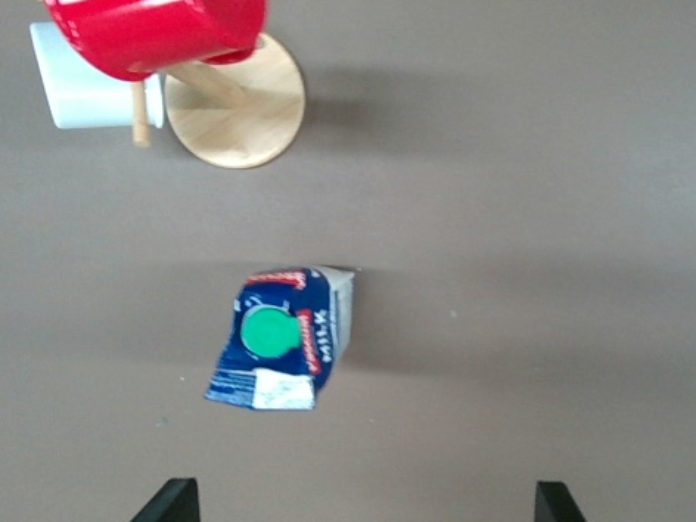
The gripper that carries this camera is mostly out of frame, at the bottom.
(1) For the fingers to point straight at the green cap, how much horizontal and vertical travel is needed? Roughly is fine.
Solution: Left 74 millimetres, up 26 millimetres.
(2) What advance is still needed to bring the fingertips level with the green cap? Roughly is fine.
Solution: 197 millimetres.
